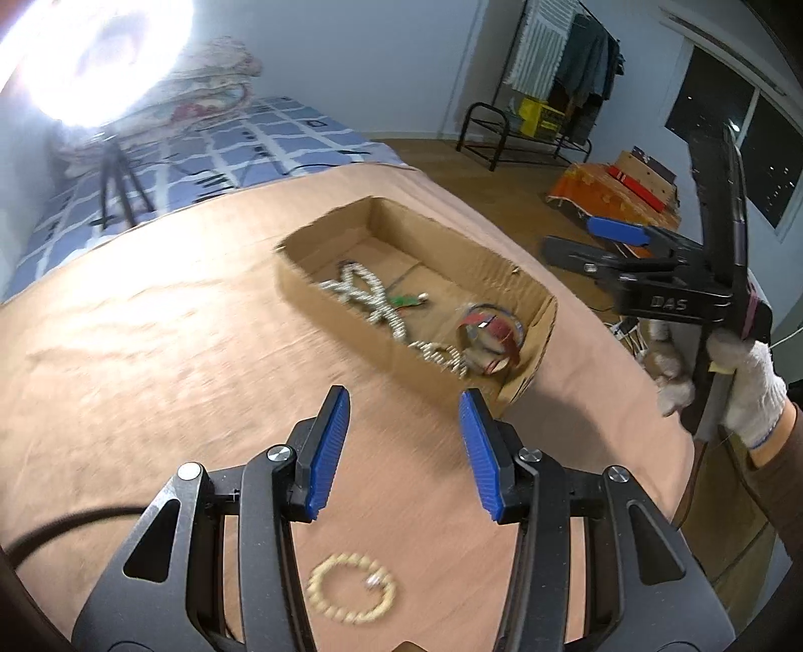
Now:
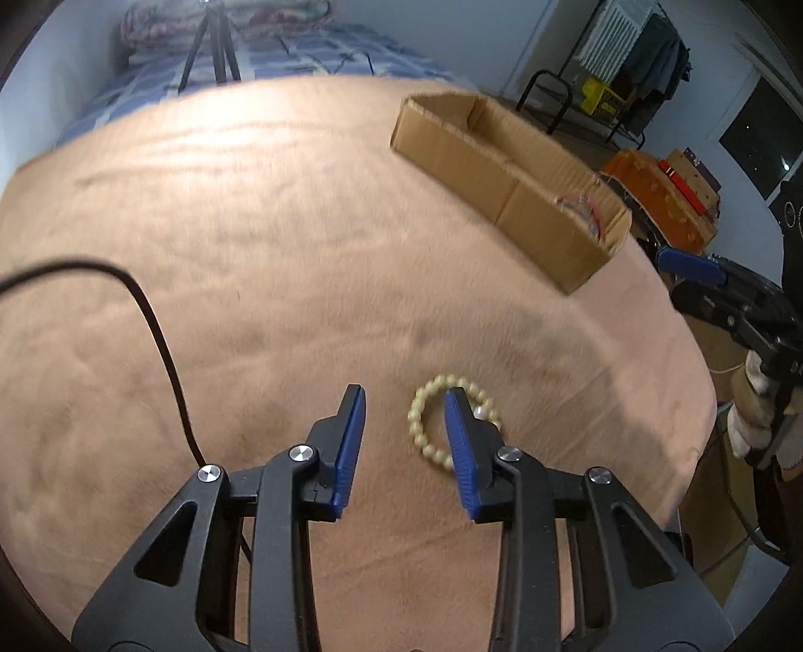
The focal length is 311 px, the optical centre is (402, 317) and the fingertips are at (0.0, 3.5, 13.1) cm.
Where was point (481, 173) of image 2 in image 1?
[358, 331]
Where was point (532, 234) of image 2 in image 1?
[428, 384]
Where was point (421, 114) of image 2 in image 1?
[289, 270]
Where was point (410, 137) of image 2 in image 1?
[290, 289]
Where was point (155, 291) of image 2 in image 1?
[112, 492]
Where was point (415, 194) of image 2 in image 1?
[302, 358]
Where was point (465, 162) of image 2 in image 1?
[342, 319]
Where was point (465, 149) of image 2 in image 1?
[336, 307]
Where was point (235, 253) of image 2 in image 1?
[157, 455]
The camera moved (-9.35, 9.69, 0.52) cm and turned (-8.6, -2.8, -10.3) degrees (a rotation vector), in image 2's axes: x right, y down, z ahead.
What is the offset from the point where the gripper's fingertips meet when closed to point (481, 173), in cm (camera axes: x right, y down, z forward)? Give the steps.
Same point in image 1: (358, 331)
Lens distortion: too large to triangulate
Estimated depth ≈ 25.5 cm
Right of the camera ≈ 7.1 cm
Down from the camera ≈ -13.1 cm
From the fingertips = (right, down, depth) - fingertips = (7.1, -13.1, 25.5) - (0.0, 3.5, 13.1) = (7.1, -16.6, 12.4) cm
Would closing now pinch that exact spot? no
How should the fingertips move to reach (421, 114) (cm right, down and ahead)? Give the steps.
Same point in image 1: (289, 270)
Lens distortion: too large to triangulate
Estimated depth ≈ 25.3 cm
Right of the camera ≈ 1.8 cm
Down from the camera ≈ -19.6 cm
From the fingertips = (right, down, depth) - fingertips = (1.8, -19.6, 25.3) - (0.0, 3.5, 13.1) = (1.8, -23.1, 12.2) cm
Would closing now pinch that exact spot? no
